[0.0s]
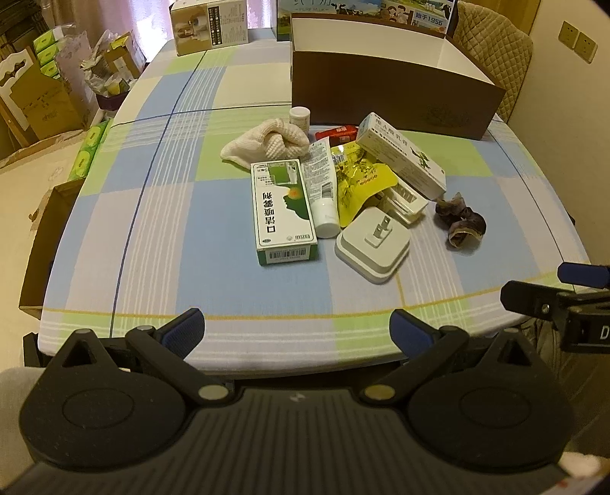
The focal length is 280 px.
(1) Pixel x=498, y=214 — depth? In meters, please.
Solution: 0.326 m.
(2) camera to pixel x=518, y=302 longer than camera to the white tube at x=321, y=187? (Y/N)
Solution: N.
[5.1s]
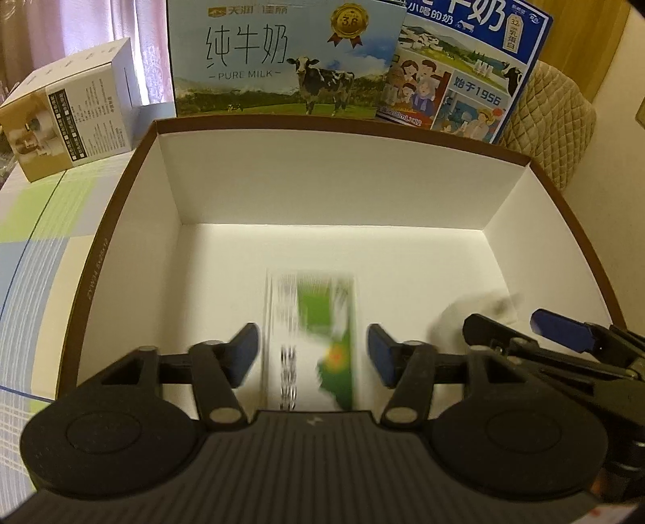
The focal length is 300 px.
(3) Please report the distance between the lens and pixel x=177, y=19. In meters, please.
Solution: 0.212 m.
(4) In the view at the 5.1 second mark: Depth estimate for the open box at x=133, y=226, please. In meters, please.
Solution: 0.159 m.
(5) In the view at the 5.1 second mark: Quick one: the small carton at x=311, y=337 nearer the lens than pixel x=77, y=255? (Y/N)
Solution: Y.
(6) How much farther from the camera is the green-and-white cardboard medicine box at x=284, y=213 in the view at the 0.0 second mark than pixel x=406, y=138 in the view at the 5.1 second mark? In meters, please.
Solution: 0.057 m.
